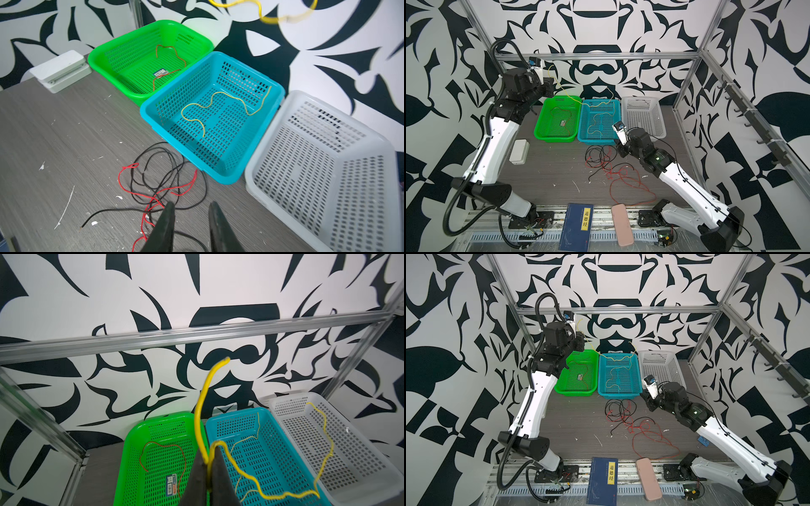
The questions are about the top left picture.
Checking alignment with the white basket near (262, 174): does the arm go left or right?
right

how far do the fingers have to go forward to get to the white basket near (262, 174)
roughly 224 millimeters

